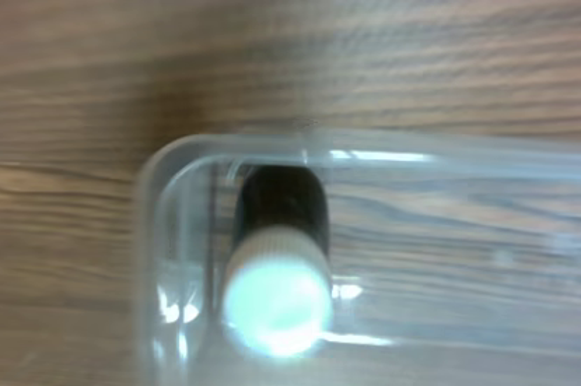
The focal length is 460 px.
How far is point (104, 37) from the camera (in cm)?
19.9
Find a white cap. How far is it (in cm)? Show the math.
Pixel: (276, 292)
Edges: (277, 225), (277, 355)
Apparent span = 355 - 225 = 130 px
Actual span ≈ 3.4 cm
Depth = focal length * actual span / apparent span = 460 * 3.4 / 130 = 12.0 cm
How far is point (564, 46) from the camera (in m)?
0.19
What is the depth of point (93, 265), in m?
0.24
